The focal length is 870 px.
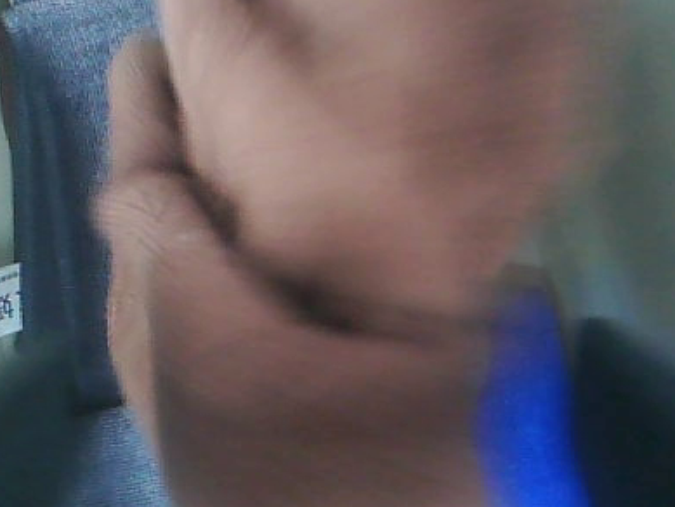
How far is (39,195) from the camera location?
12.31 inches

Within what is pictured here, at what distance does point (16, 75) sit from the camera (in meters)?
0.31

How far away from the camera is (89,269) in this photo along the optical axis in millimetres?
313

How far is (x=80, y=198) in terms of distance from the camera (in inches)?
12.35

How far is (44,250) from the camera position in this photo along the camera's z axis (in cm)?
31.4

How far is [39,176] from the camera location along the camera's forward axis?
1.025 feet
